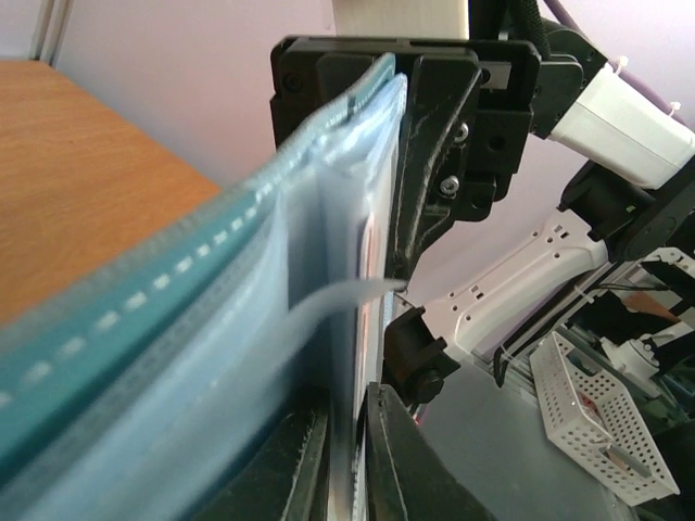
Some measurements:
Depth-wise, how much farther is point (x=124, y=88) than point (x=656, y=232)?
about 36.4 centimetres
I wonder if point (x=366, y=204) is further away from the camera than point (x=550, y=445). (Y/N)
N
Could you figure out which of point (x=431, y=167) and point (x=131, y=134) is farther away?
point (x=131, y=134)
How far off is point (x=321, y=271) from whoever took this picture?
about 7.1 centimetres
